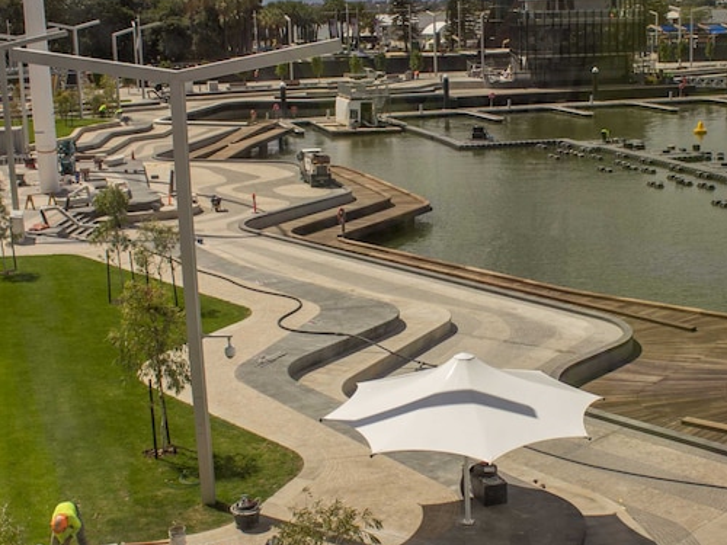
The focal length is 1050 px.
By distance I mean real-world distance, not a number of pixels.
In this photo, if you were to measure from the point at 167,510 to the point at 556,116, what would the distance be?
65.1 meters

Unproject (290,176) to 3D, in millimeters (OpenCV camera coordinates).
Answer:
(-3058, -4037, 44457)

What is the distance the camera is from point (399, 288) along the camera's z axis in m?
24.8

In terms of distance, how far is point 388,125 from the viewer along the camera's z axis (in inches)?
2763

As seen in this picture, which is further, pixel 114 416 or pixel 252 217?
pixel 252 217

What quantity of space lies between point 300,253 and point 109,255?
5.96 meters

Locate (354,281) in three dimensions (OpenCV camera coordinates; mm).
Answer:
(-217, 212, 25517)

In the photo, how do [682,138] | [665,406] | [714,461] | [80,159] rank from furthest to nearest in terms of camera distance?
[682,138] > [80,159] > [665,406] > [714,461]

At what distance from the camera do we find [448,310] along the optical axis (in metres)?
22.5

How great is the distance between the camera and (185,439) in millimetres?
15689

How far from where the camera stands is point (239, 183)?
42.6 metres

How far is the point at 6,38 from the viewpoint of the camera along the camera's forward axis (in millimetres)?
49739

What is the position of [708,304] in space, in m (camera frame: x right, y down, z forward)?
(8.77, 0.81, 25.99)

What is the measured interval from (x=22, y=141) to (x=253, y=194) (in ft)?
48.2

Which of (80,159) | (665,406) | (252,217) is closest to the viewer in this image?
(665,406)

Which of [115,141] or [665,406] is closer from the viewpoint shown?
[665,406]

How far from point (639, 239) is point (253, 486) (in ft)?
77.3

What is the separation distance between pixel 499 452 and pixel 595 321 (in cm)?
1076

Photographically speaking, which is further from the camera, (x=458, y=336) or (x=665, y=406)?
(x=458, y=336)

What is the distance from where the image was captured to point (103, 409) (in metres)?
16.8

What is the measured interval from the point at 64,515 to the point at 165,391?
594 cm

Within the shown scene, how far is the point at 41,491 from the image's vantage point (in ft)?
44.9

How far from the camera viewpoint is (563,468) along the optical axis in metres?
14.8
